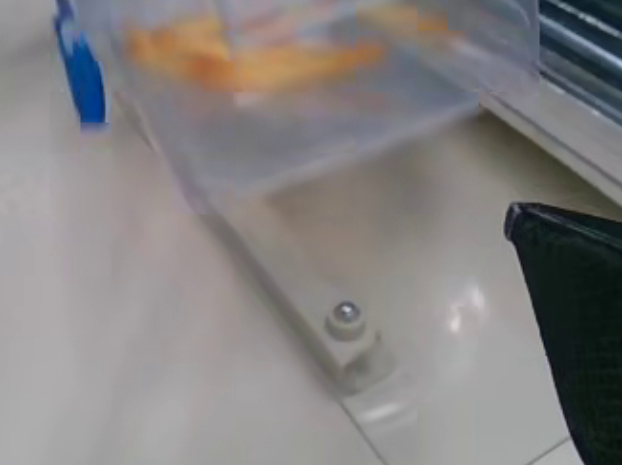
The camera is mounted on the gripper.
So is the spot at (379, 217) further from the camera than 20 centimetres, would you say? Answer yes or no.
Yes
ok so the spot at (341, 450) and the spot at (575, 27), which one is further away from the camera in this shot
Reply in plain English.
The spot at (575, 27), it's more distant.
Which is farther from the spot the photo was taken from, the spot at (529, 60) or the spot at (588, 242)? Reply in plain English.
The spot at (529, 60), it's more distant.
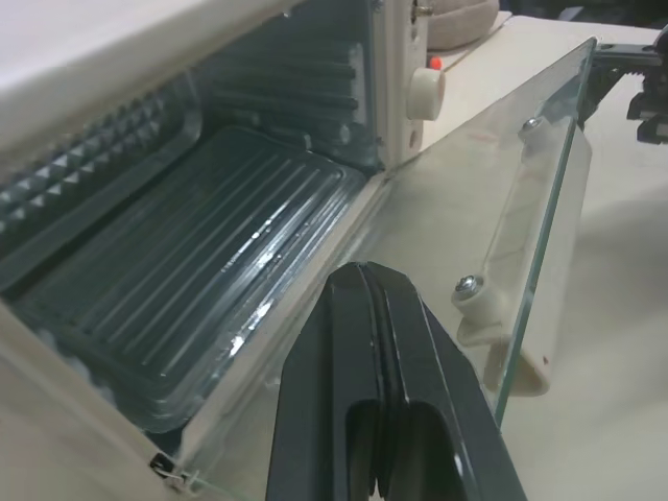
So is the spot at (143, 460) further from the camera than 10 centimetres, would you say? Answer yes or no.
Yes
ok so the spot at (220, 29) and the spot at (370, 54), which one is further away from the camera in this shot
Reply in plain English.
The spot at (370, 54), it's more distant.
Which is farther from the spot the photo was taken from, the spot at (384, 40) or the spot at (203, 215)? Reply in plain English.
The spot at (203, 215), it's more distant.
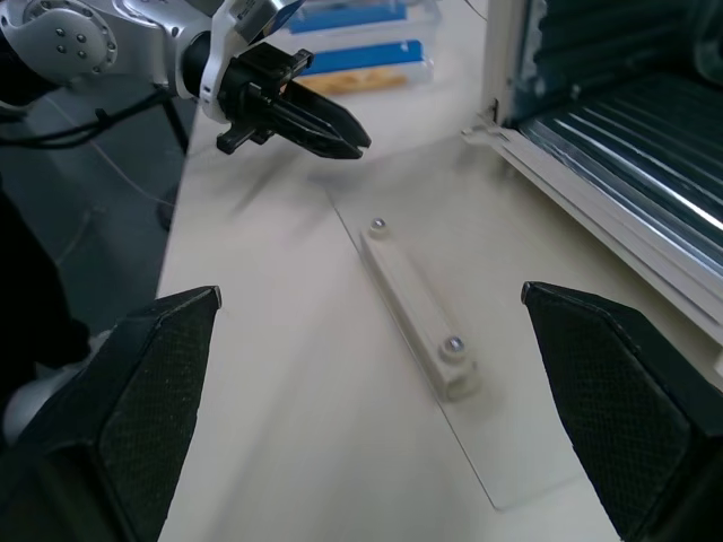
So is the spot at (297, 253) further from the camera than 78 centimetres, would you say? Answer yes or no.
No
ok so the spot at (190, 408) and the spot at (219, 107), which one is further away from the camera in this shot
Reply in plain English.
The spot at (219, 107), it's more distant.
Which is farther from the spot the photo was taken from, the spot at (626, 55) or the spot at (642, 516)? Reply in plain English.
The spot at (626, 55), it's more distant.
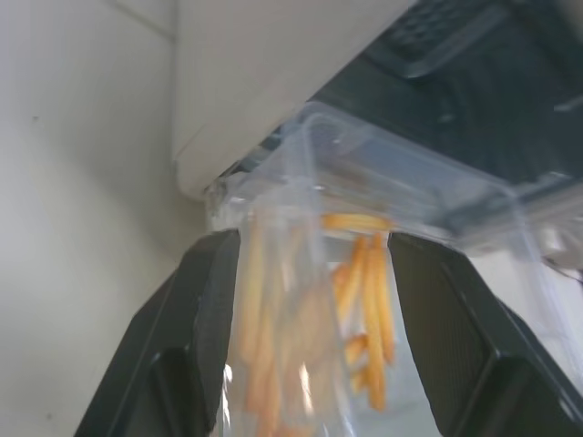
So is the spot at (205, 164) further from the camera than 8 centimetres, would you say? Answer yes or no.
Yes
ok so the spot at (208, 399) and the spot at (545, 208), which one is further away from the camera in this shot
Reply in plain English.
The spot at (545, 208), it's more distant.
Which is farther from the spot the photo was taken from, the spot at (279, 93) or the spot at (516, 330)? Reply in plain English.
The spot at (279, 93), it's more distant.
